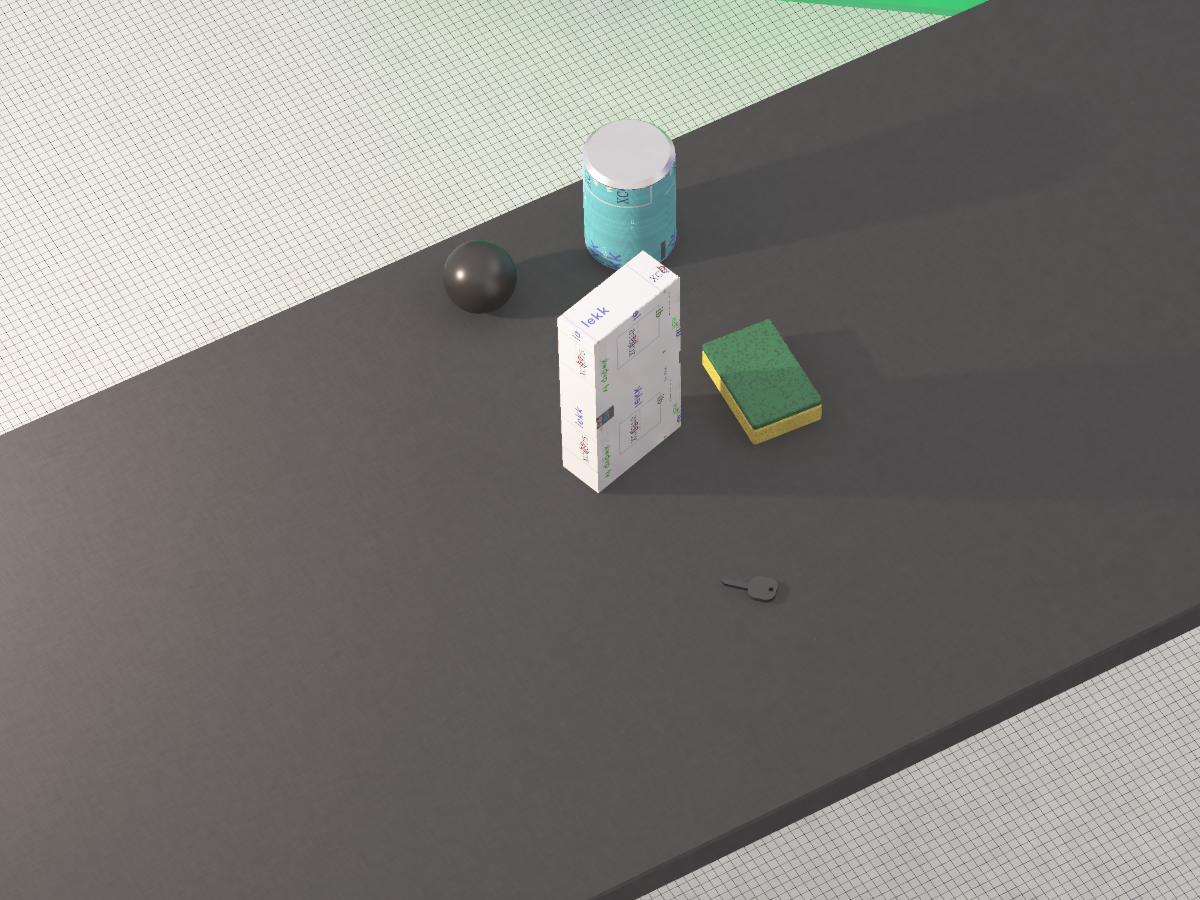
Prompt: Does the camera see point (446, 222) from a shorter distance than the box at (620, 371)? (yes/no)
Response: No.

Prompt: Estimate how far from the lens the can at (629, 192) is. (in centimeters) Spell it out.
Response: Four hundred forty centimetres.

Prompt: Estimate depth: the ball at (479, 276). (in centimeters) Spell it out.
Response: Four hundred forty-two centimetres.

